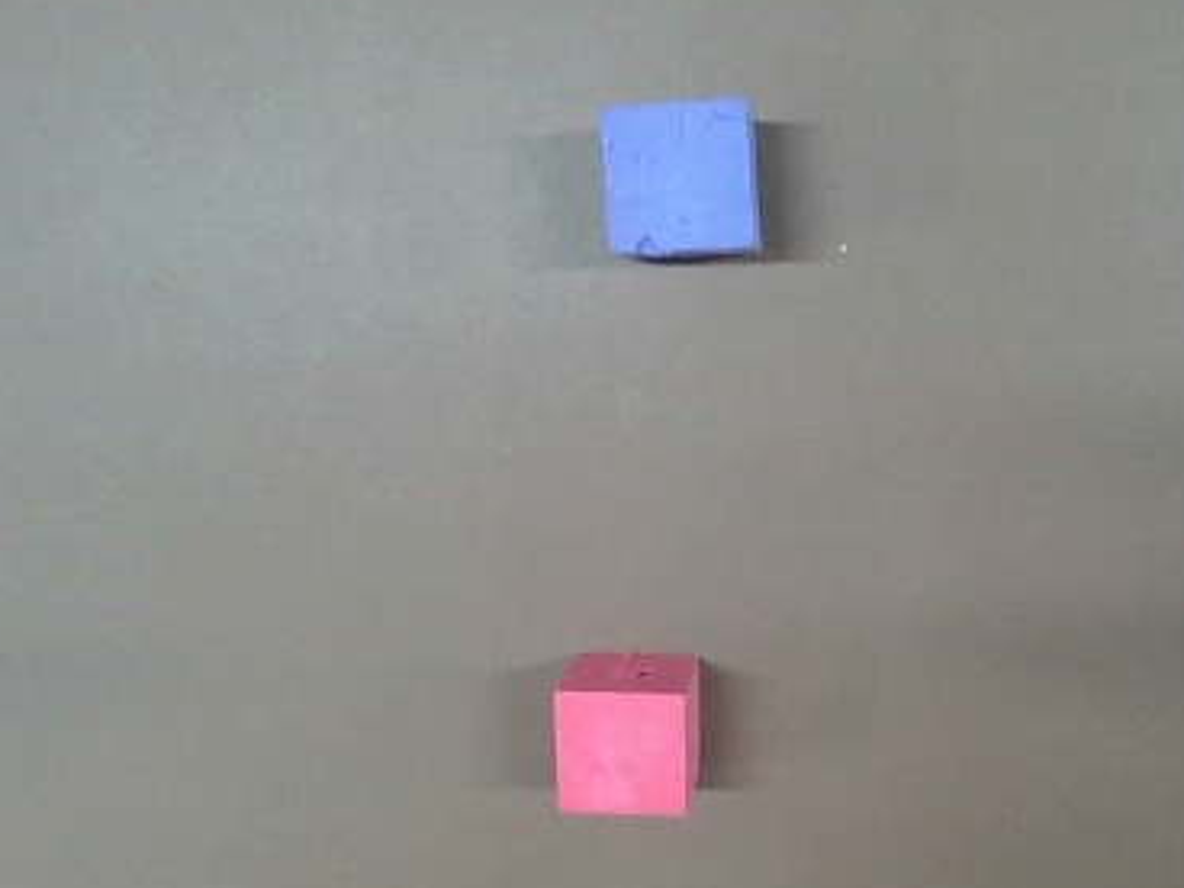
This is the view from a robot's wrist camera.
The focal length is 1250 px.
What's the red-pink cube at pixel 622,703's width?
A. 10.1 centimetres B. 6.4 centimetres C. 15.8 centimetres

B.

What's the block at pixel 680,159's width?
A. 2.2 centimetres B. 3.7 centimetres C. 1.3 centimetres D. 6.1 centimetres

D.

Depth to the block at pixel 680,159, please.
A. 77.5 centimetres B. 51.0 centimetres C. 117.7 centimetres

B.

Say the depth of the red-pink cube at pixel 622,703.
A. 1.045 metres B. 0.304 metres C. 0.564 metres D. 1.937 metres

C.

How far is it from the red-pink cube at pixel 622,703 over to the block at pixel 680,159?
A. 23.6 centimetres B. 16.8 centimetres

A.

